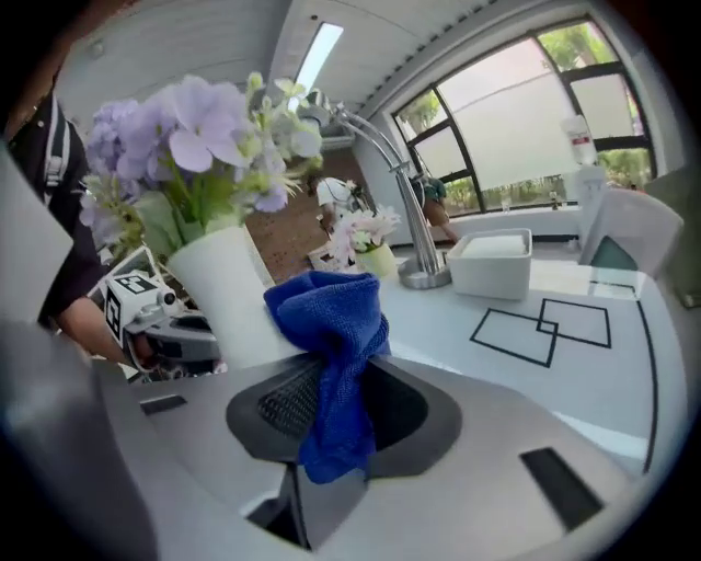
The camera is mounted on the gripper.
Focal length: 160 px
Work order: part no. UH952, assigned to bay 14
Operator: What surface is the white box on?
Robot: It is on a white tabletop with black line markings.
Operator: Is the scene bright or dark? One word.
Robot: Bright
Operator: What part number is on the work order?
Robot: UH952
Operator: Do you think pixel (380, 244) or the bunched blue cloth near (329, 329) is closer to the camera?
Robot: the bunched blue cloth near (329, 329)
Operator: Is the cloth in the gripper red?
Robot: No, the cloth is blue.
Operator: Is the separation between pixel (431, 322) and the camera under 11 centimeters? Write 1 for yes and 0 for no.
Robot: 0
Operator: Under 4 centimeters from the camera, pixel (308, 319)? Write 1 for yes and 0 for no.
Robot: 0
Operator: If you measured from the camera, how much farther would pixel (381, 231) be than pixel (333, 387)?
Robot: 32.8 centimeters
